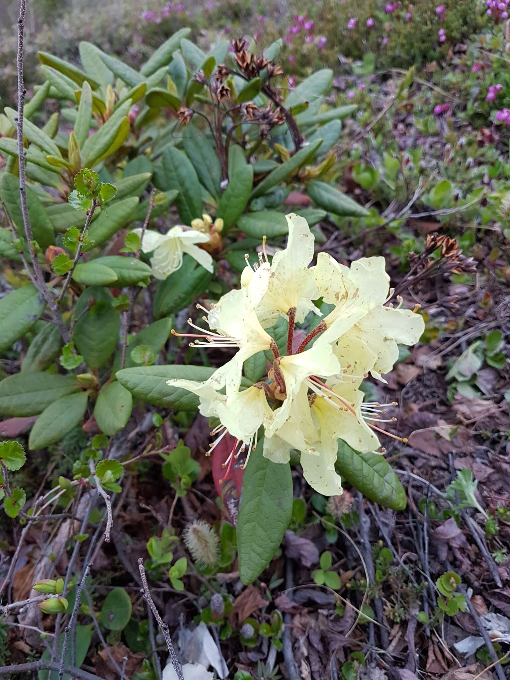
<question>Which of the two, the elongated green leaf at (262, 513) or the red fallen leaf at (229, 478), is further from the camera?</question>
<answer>red fallen leaf</answer>
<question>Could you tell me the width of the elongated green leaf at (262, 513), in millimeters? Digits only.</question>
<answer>23</answer>
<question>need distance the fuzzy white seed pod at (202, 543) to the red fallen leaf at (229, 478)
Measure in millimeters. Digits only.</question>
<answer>37</answer>
